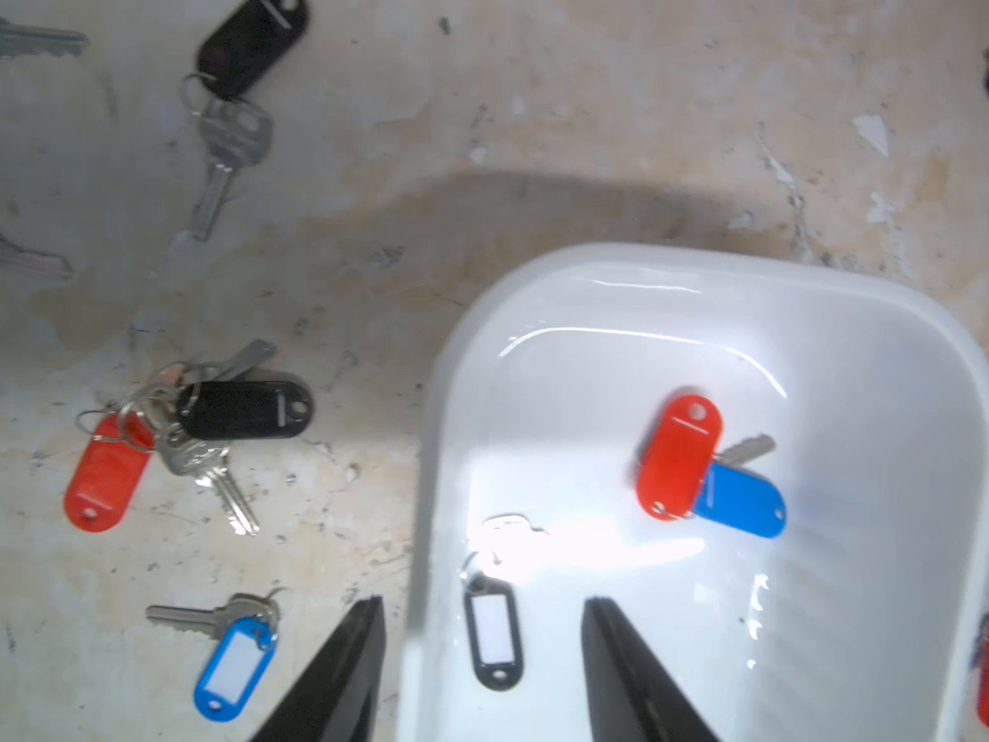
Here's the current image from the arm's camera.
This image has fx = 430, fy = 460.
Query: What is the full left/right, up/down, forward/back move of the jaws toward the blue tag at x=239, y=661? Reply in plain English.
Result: 0.108 m left, 0.094 m down and 0.048 m forward, relative to the hand.
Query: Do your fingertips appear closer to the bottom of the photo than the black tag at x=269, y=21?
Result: Yes.
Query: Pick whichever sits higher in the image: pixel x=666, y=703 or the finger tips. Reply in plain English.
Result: The finger tips are higher in the image.
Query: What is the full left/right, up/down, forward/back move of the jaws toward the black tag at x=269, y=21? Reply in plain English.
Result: 0.084 m left, 0.127 m up and 0.137 m forward, relative to the hand.
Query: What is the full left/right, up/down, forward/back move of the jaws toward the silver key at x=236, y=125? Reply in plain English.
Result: 0.100 m left, 0.095 m up and 0.125 m forward, relative to the hand.
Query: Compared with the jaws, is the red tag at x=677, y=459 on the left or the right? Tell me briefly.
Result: Pretty sure it's right.
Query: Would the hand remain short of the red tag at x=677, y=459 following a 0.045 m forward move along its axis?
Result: yes
